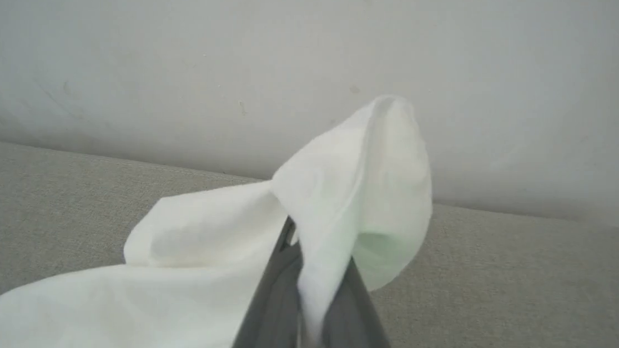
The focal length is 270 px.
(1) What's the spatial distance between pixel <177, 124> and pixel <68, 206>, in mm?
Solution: They're about 151 millimeters apart.
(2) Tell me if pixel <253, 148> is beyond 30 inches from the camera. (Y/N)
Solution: N
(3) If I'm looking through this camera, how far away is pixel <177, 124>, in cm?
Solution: 35.5 centimeters, roughly.
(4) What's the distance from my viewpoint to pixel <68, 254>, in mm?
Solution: Estimated at 218 millimeters.
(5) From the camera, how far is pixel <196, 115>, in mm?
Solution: It's roughly 338 millimeters from the lens.
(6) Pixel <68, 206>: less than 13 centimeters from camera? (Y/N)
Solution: N
